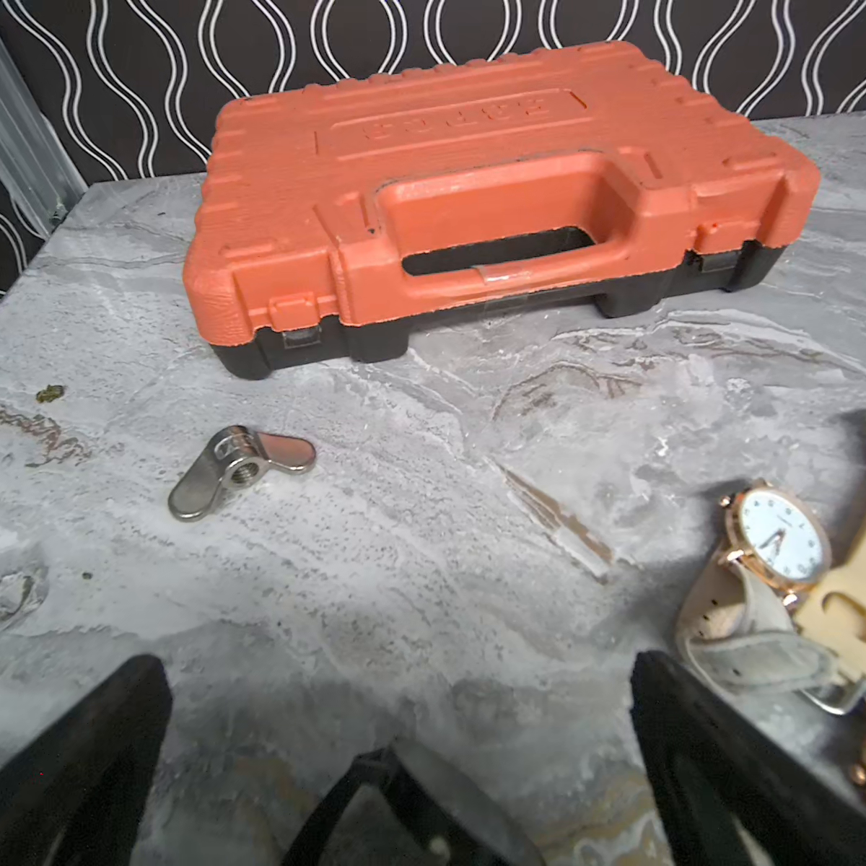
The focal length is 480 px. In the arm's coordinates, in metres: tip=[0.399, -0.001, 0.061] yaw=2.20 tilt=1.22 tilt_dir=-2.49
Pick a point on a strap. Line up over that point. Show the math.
Strap: at (747, 651)
Where the gripper would land: (418, 744)
Error right in the picture ≈ 0.087 m
Error up in the picture ≈ 0.014 m
Picture right, in the arm's axes = (cos(yaw), sin(yaw)) = (cos(2.20), sin(2.20)) = (-0.589, 0.808)
Picture up, in the arm's axes = (-sin(yaw), cos(yaw)) = (-0.808, -0.589)
Move = error right × picture right + error up × picture up = 0.087 × (-0.589, 0.808) + 0.014 × (-0.808, -0.589) = (-0.063, 0.062) m
New position = tip + move = (0.399, -0.001) + (-0.063, 0.062) = (0.336, 0.061) m
Distance to move = √((-0.063)² + 0.062²) = 0.088 m
Lined up before moving (within 0.02 m)? 0.088 ≥ 0.02, so no
